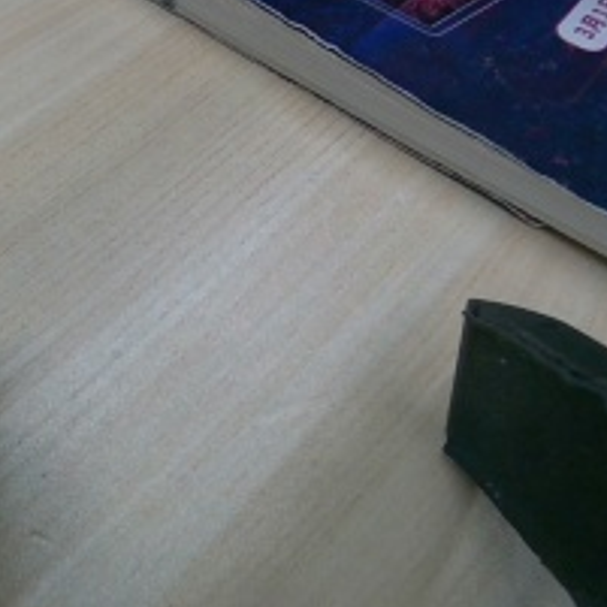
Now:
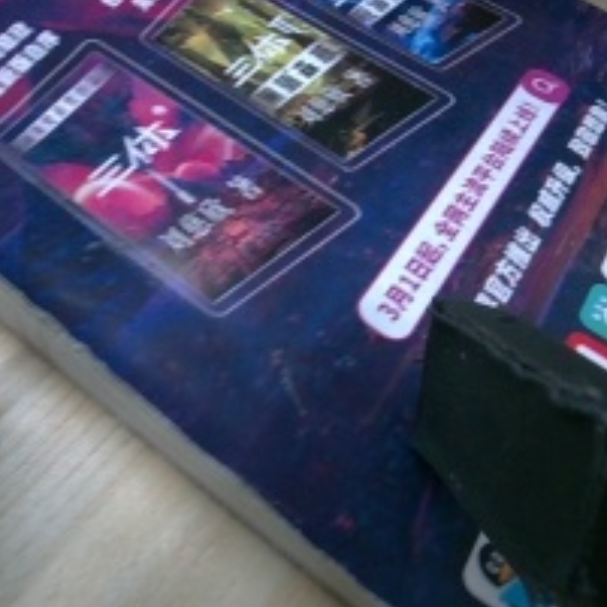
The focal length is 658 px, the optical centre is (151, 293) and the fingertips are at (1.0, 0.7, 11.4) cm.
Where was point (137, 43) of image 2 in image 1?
out of view
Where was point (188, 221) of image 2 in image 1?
out of view
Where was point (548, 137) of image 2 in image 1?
out of view
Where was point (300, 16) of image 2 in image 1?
out of view
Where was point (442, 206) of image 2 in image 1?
out of view
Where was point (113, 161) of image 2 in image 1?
out of view
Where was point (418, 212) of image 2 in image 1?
out of view
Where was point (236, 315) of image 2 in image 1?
[450, 35]
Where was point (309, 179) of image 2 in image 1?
out of view
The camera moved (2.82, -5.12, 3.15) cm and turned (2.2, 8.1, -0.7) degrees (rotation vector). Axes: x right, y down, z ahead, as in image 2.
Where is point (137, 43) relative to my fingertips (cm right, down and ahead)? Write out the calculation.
Same point in image 1: out of view, so can't triangulate
Estimated depth ≈ 14.8 cm
Right of the camera = (x − centre x) × depth / focal length = (137 − 151) × 14.8 / 658 = -0.3 cm
Down from the camera = (y − centre y) × depth / focal length = (43 − 293) × 14.8 / 658 = -5.6 cm
From the fingertips = (right, down, depth) − fingertips = (-0.3, -5.6, 14.8) − (1.0, 0.7, 11.4) = (-1.3, -6.3, 3.4) cm
Between the fingers? no
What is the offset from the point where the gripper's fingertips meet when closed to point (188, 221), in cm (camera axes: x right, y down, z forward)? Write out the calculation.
Same point in image 1: out of view, so can't triangulate
Estimated depth ≈ 12.2 cm
Right of the camera = (x − centre x) × depth / focal length = (188 − 151) × 12.2 / 658 = 0.7 cm
Down from the camera = (y − centre y) × depth / focal length = (221 − 293) × 12.2 / 658 = -1.3 cm
From the fingertips = (right, down, depth) − fingertips = (0.7, -1.3, 12.2) − (1.0, 0.7, 11.4) = (-0.3, -2.0, 0.8) cm
Between the fingers? maybe
